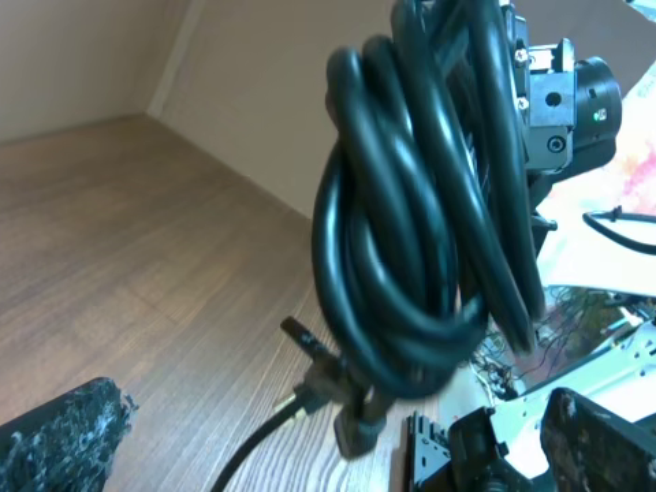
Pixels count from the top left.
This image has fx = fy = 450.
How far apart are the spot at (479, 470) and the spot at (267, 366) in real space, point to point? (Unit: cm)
About 29.0 centimetres.

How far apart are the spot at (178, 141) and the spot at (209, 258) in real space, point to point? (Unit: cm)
About 37.4 centimetres.

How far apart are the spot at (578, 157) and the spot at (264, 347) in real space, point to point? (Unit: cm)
About 46.6 centimetres.

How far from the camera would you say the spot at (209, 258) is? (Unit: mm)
Roughly 709 millimetres from the viewpoint.

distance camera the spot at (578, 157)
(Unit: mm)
I'd say 292 millimetres.

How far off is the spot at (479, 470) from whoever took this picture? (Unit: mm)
Maybe 447 millimetres.

